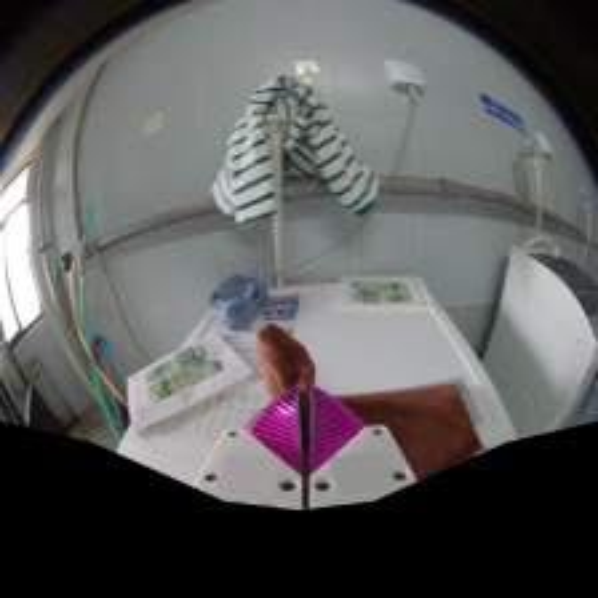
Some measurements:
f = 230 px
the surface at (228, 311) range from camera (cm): 51.6
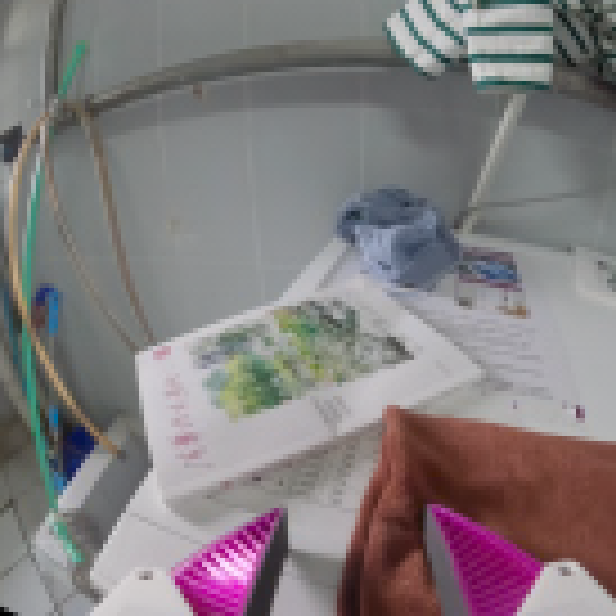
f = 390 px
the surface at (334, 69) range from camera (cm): 54.4
